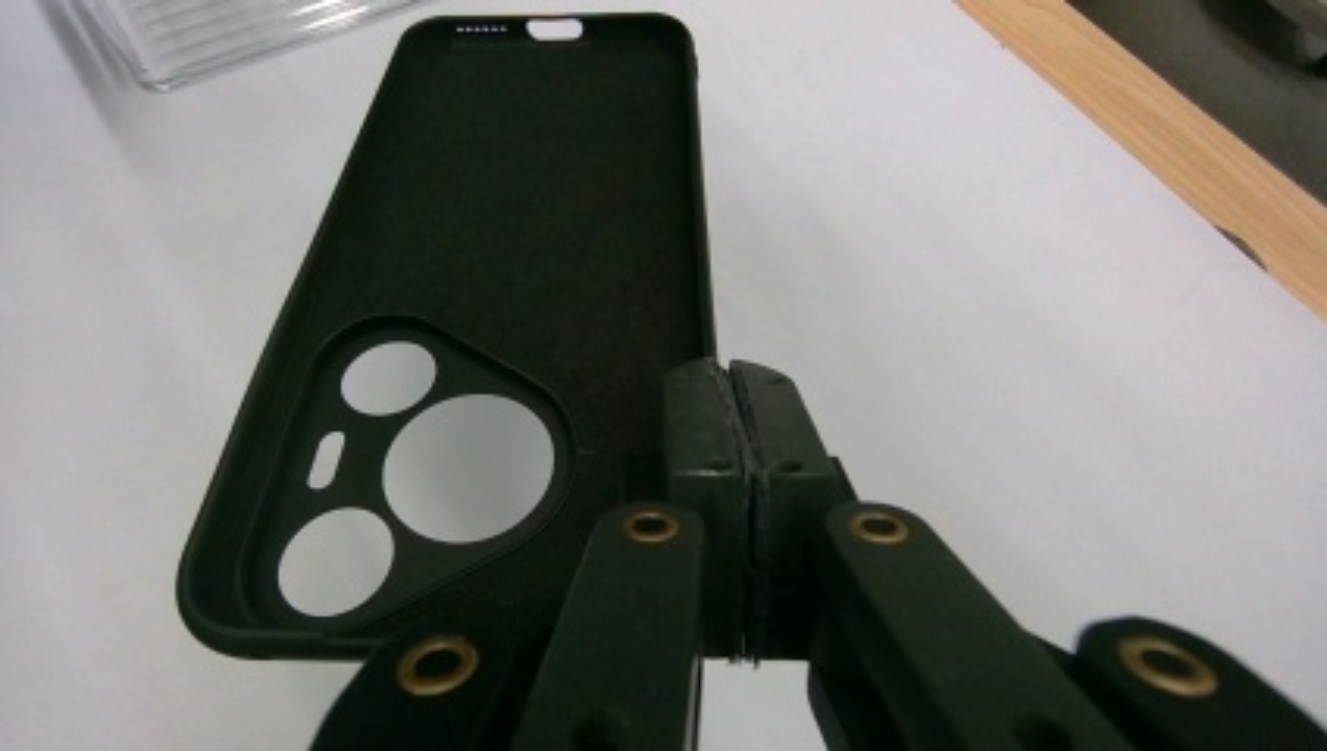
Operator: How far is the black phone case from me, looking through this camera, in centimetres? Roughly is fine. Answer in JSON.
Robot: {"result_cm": 15}
